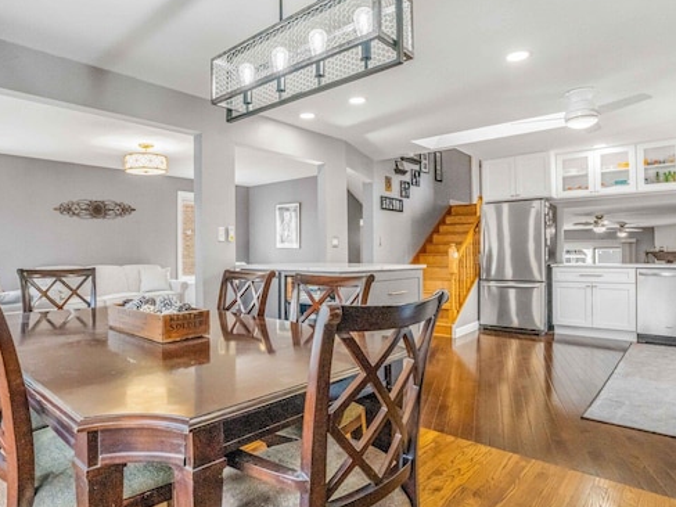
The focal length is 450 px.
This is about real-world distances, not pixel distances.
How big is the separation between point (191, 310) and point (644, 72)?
11.6 ft

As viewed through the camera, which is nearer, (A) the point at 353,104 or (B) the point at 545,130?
(A) the point at 353,104

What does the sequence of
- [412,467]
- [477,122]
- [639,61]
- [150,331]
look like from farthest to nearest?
[477,122], [639,61], [150,331], [412,467]

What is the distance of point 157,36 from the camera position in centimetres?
257

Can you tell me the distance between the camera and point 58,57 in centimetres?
275

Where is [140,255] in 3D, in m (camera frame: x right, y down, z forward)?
(-3.19, 0.03, 7.01)

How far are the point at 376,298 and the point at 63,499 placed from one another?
7.82 ft

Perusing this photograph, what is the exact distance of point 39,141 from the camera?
16.4ft

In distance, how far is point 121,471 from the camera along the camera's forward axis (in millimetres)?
949

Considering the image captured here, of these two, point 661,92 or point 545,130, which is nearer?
point 661,92

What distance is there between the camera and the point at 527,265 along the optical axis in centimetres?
594

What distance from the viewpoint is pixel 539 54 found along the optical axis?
119 inches

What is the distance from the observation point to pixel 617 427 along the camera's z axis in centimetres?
291

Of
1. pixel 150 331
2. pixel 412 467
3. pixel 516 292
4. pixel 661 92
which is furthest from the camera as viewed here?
pixel 516 292

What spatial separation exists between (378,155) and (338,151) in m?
0.88

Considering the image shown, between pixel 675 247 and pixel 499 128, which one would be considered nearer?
pixel 499 128

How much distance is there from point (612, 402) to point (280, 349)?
9.57 feet

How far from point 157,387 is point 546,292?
575 cm

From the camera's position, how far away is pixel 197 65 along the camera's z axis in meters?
2.99

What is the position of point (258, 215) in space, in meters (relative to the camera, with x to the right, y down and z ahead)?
(-1.55, -0.73, 8.54)

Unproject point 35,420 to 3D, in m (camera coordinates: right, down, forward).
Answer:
(-1.13, 0.62, 1.59)

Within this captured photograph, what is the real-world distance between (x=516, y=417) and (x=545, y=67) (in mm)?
2379

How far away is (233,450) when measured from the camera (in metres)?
0.98
